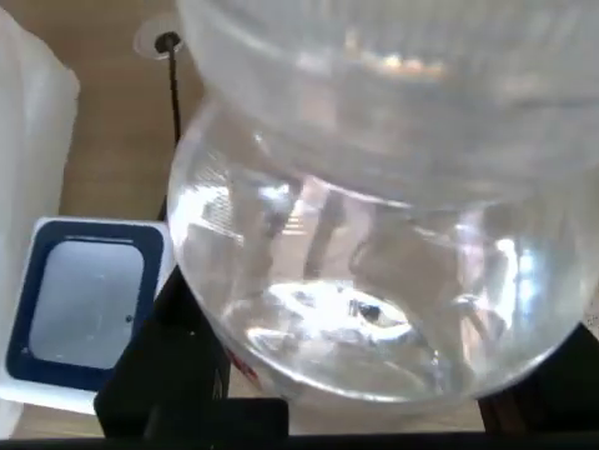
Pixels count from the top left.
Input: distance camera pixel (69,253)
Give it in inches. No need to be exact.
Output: 9 inches
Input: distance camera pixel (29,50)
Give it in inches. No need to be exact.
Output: 13 inches
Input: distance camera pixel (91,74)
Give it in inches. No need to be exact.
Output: 15 inches
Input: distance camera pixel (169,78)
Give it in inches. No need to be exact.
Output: 15 inches
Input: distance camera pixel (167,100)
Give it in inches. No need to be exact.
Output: 14 inches
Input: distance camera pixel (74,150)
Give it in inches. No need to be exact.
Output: 14 inches
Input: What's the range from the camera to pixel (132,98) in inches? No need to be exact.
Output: 15 inches
